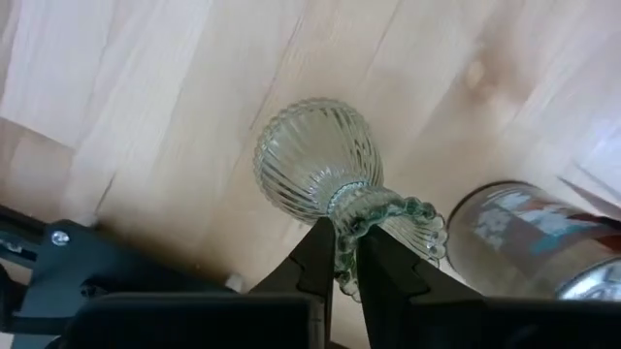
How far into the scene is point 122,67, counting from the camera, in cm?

18.0 centimetres

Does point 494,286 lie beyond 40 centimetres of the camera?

no

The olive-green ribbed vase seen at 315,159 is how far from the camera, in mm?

170 millimetres

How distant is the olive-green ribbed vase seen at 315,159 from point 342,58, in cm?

6.1 centimetres

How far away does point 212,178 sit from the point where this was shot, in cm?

19.8 centimetres

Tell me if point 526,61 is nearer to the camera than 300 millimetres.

yes

